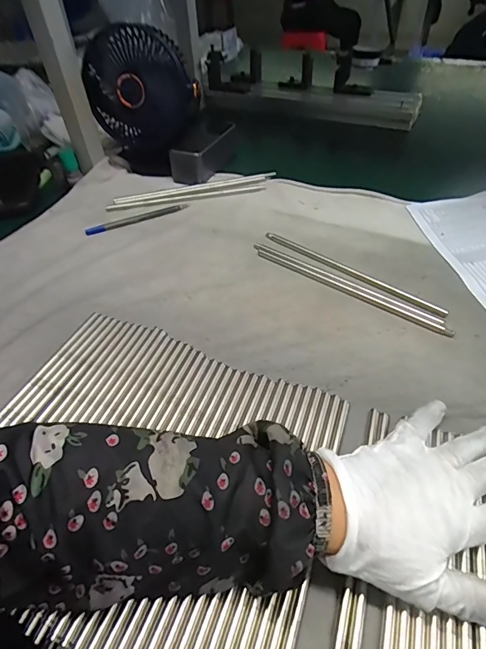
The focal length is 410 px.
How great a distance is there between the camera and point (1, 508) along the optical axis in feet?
0.620

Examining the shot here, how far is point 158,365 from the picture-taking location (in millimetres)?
376

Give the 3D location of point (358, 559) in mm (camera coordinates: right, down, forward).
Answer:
(63, 129, 225)

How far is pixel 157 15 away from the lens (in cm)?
70.8

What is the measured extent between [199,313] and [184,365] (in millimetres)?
76

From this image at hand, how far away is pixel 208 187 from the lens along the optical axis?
610 millimetres

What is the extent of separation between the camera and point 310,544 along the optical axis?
0.216 metres

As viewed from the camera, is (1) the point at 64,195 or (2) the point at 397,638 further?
(1) the point at 64,195

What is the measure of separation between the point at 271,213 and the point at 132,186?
229mm

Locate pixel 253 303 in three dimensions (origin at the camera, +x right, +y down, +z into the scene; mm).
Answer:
(11, -23, 433)

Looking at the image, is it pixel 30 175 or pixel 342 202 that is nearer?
pixel 342 202

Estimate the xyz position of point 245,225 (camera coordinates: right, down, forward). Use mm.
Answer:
(3, -129, 533)

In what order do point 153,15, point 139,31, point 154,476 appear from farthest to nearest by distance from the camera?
1. point 153,15
2. point 139,31
3. point 154,476

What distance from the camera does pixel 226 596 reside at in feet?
0.804

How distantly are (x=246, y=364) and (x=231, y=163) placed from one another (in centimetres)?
44.0

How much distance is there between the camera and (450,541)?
240 millimetres

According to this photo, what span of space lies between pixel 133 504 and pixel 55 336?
0.264m

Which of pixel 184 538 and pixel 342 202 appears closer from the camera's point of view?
pixel 184 538

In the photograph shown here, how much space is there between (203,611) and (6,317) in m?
0.348

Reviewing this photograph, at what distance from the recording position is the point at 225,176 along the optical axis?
2.050 feet

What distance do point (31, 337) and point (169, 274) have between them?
6.31 inches

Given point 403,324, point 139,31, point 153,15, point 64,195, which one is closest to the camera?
point 403,324

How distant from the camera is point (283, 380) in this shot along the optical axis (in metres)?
0.356
